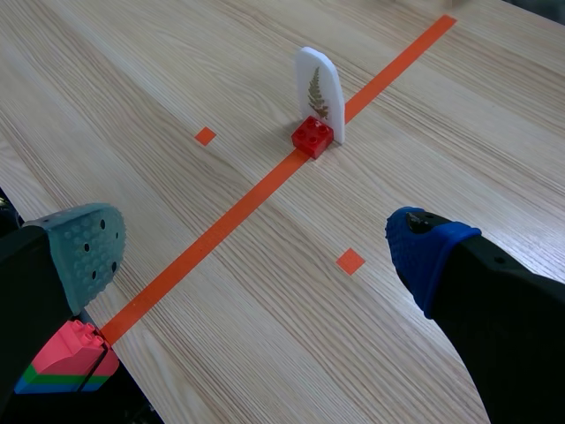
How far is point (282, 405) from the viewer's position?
286mm

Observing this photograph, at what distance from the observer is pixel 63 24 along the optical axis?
0.516 m

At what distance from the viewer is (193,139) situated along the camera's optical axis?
15.92 inches

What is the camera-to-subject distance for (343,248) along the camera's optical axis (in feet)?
1.097

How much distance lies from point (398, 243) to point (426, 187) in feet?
0.869

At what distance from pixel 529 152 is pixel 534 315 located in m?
0.365

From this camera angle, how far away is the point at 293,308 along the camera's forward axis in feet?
1.039

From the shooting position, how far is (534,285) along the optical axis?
64 millimetres

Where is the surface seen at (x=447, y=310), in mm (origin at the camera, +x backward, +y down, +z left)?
(-93, 27, -43)

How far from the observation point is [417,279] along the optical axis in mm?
102

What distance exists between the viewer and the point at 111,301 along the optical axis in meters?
0.336

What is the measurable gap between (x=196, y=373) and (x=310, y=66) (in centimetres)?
29.1

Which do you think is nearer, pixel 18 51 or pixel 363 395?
pixel 363 395

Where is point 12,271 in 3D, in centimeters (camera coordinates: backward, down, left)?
(-7.4, 1.3, 6.0)

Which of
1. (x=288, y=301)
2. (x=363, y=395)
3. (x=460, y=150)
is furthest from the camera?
(x=460, y=150)

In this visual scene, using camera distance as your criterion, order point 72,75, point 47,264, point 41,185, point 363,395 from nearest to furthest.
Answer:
point 47,264 < point 363,395 < point 41,185 < point 72,75

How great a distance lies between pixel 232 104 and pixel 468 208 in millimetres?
287

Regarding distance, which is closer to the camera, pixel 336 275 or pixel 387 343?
pixel 387 343

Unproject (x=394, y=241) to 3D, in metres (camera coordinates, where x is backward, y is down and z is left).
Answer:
(-0.114, 0.010, -0.035)

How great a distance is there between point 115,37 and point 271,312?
1.477 ft

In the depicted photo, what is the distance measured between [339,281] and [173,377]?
6.75 inches

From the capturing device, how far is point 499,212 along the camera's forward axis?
33.3 cm

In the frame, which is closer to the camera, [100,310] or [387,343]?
[387,343]
